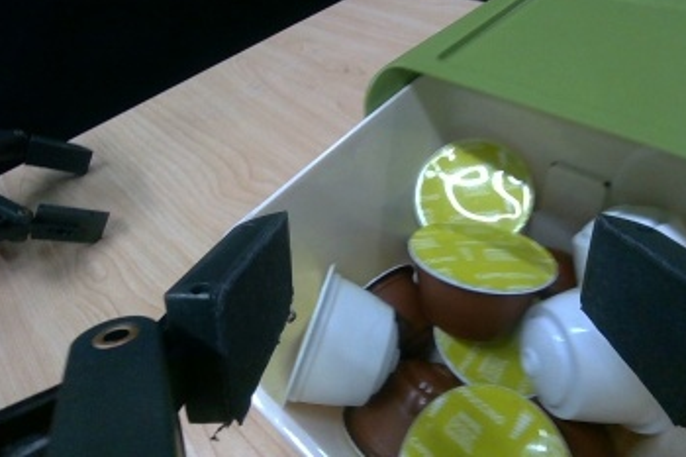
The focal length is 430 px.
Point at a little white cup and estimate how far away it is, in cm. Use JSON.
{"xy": [347, 354], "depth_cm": 13.9}
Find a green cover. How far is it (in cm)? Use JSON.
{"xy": [671, 65], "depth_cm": 14.9}
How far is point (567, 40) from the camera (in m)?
0.169
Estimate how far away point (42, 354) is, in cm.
24.4
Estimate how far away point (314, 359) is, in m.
0.135
